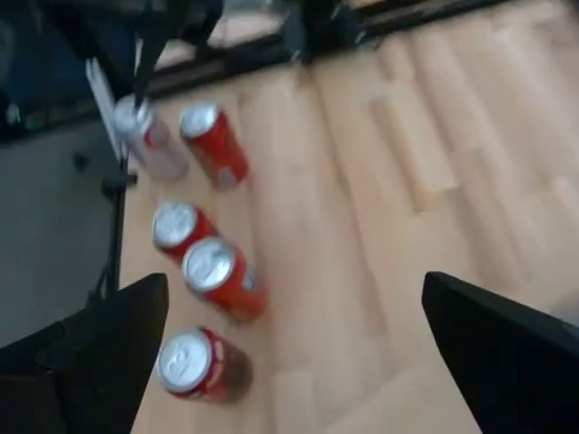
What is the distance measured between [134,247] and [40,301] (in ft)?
4.168

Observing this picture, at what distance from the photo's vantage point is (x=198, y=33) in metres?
0.327

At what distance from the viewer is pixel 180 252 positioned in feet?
1.335

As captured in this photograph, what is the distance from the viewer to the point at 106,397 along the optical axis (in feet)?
0.234

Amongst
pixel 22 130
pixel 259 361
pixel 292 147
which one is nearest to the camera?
pixel 259 361

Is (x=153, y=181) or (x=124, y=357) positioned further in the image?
(x=153, y=181)

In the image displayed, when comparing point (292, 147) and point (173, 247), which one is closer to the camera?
point (173, 247)

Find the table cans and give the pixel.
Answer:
(218, 277)

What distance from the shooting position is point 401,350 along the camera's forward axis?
0.426 meters

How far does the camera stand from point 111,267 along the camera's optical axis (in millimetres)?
545

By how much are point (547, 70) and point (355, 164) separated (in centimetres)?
29.9

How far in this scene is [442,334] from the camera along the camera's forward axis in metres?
0.100

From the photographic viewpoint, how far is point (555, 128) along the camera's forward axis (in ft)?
1.707

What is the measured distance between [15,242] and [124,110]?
62.08 inches

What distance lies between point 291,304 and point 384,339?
112mm

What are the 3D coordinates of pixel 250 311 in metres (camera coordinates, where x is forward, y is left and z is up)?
(0.442, 0.045, -0.108)

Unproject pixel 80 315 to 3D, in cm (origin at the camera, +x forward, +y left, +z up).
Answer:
(7.6, 4.2, -2.0)

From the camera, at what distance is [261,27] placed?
736 mm
